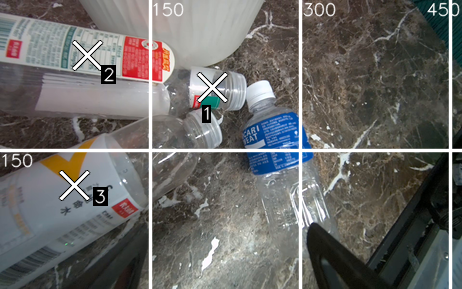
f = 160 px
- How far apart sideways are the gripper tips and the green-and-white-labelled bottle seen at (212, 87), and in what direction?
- 1.2 cm left
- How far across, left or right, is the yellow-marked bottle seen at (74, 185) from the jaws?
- 9.2 cm left
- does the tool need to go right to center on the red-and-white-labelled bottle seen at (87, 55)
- no
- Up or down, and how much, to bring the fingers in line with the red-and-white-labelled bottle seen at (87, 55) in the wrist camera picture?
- 8.6 cm up
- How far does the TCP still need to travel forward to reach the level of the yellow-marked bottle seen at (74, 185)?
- roughly 1.7 cm
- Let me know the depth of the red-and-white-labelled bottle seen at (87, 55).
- roughly 11.7 cm
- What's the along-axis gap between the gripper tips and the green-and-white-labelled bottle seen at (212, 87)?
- roughly 10.8 cm
